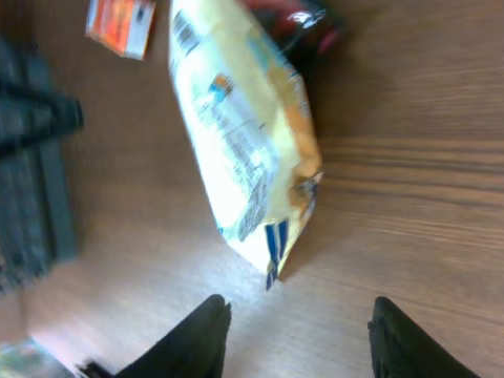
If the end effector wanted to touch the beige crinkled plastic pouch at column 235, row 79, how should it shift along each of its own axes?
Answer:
left 38 mm, then up 46 mm, then forward 139 mm
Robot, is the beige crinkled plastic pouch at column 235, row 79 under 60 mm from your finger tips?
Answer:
no
